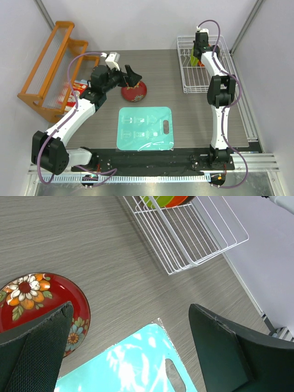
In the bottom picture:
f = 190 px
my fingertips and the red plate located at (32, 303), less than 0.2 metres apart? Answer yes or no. No
